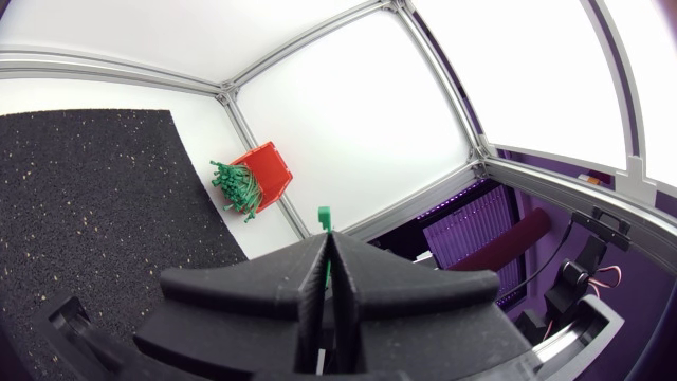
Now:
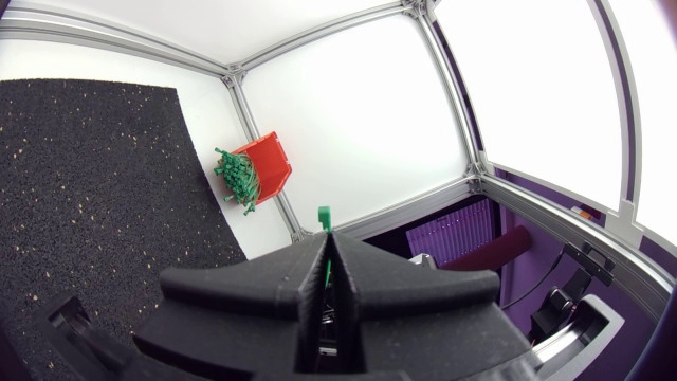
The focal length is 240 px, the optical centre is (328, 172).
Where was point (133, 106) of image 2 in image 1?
[129, 129]
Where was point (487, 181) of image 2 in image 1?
[491, 164]
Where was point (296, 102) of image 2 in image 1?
[290, 110]
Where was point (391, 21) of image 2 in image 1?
[373, 18]
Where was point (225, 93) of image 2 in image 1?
[221, 110]
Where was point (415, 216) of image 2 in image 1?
[423, 209]
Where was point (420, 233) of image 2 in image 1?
[438, 229]
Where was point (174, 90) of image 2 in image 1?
[167, 112]
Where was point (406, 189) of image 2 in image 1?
[410, 183]
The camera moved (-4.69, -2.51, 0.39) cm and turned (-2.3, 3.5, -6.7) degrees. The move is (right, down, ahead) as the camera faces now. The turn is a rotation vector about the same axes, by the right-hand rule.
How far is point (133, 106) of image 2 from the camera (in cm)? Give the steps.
In image 1: (129, 129)
Lens distortion: too large to triangulate
Depth: about 31.2 cm
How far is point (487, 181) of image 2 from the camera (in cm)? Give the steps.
In image 1: (491, 164)
Lens distortion: too large to triangulate
Depth: about 72.7 cm
